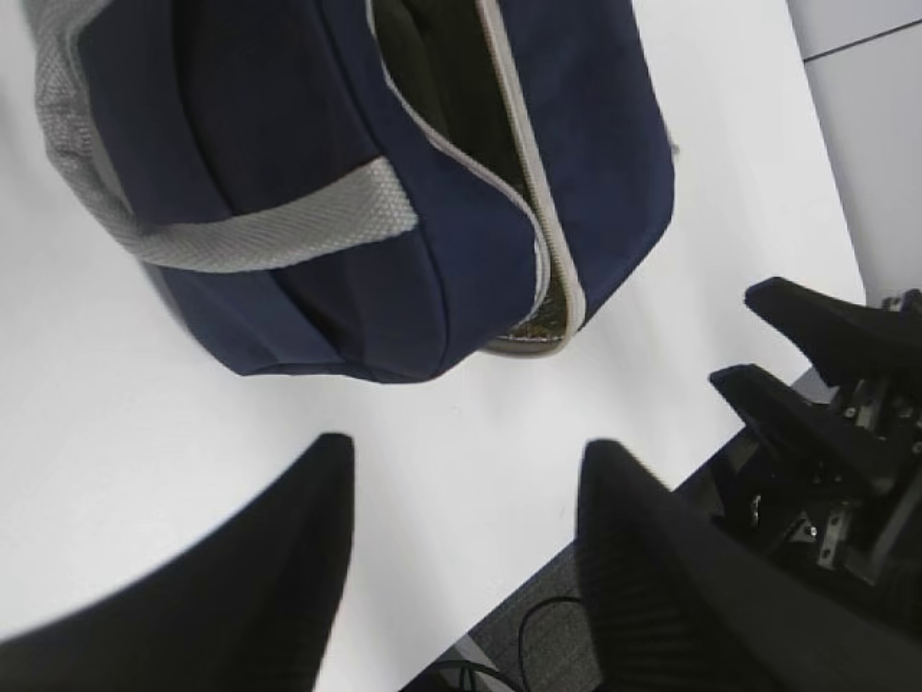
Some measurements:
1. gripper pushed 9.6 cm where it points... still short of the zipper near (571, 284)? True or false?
true
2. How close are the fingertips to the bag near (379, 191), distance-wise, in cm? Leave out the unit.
9
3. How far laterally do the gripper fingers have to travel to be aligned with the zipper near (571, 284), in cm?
4 to the right
